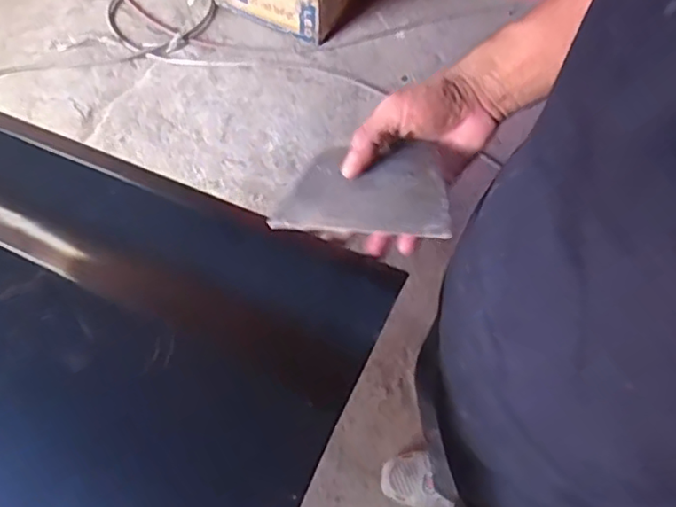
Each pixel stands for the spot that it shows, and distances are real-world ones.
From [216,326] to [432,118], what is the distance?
0.794ft

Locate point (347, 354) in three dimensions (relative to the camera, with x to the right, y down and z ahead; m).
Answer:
(0.007, 0.080, 0.478)

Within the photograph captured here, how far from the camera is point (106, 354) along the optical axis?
464 millimetres

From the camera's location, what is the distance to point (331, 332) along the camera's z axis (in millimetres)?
489

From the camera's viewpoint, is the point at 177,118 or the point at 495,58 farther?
the point at 177,118

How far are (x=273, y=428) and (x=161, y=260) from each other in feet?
0.627

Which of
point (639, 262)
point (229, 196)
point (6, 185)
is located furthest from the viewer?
point (229, 196)

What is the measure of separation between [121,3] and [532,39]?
199.4 centimetres

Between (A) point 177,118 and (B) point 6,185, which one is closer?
(B) point 6,185

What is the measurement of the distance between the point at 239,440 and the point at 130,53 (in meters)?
1.829

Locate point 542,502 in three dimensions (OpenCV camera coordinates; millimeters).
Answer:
(142, 173, 422)

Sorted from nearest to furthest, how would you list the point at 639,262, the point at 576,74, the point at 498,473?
1. the point at 639,262
2. the point at 576,74
3. the point at 498,473

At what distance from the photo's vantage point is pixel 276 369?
46.9cm

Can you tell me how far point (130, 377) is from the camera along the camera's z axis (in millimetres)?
452

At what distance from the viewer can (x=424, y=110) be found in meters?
0.484

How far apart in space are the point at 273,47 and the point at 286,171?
481 millimetres

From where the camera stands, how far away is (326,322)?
1.628ft

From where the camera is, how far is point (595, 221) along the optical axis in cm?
29.6

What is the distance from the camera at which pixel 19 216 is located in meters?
0.533

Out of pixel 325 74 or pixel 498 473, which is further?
pixel 325 74

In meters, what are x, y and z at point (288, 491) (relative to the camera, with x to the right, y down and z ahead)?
(-0.033, 0.162, 0.413)

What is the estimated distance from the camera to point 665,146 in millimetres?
242

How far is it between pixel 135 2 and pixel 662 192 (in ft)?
7.330
